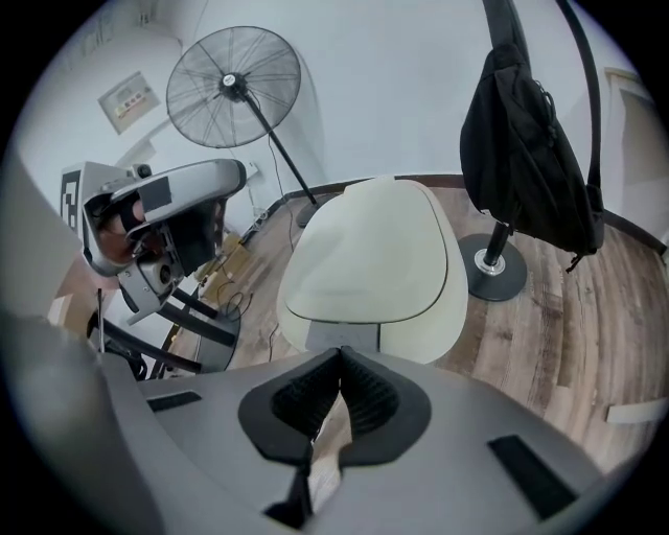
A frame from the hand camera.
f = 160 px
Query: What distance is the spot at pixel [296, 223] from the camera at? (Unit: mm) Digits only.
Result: 1355
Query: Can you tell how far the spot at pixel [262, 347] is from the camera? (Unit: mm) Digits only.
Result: 691
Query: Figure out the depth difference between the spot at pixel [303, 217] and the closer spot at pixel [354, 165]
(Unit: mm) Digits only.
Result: 244
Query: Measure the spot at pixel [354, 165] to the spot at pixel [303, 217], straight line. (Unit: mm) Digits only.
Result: 577
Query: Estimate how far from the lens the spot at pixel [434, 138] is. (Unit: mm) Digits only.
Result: 619
